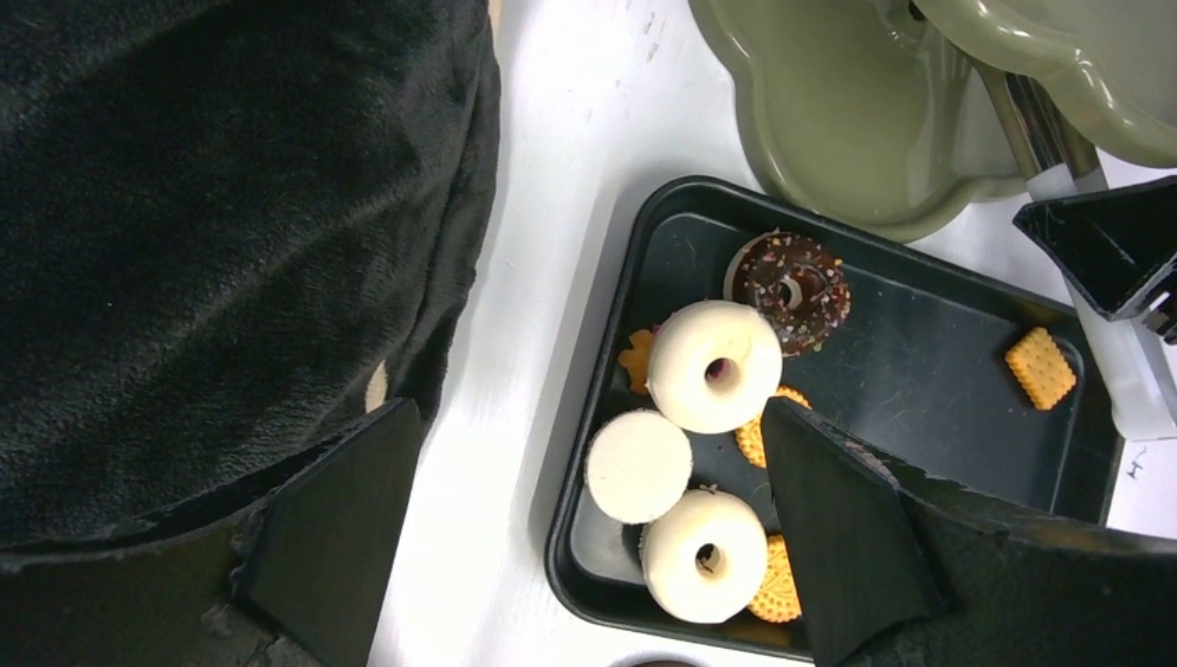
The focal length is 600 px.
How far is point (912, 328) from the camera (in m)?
0.37
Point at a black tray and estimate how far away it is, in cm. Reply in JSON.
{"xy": [909, 381], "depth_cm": 37.0}
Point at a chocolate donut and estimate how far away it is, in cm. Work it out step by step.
Pixel: (786, 278)
Edges: (746, 244), (833, 328)
Apparent size = √((833 − 746)² + (328 − 244)²) = 121 px
Actual size ≈ 6.5 cm
Distance = focal length × actual size ÷ apparent size = 600 × 6.5 ÷ 121 = 32.2 cm
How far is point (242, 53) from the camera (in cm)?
13.7
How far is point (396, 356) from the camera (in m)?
0.24
